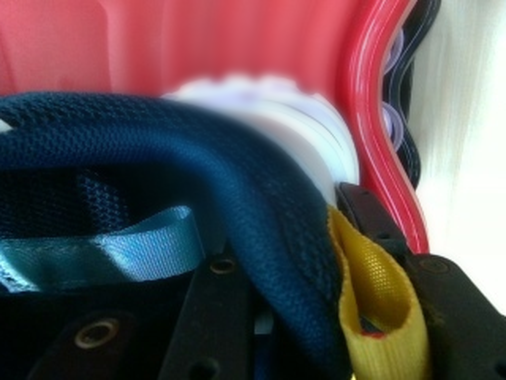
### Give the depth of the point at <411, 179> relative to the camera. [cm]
About 33.1 cm

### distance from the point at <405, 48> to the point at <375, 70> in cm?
About 20.1 cm

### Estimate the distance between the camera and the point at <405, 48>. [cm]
About 30.1 cm

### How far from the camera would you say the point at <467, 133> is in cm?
About 39.2 cm

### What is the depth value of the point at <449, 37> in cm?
About 37.5 cm

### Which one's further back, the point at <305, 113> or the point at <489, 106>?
The point at <489, 106>

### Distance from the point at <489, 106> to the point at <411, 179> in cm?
About 15.1 cm

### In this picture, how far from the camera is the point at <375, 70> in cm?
About 13.9 cm

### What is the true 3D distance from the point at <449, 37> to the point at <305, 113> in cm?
About 35.0 cm

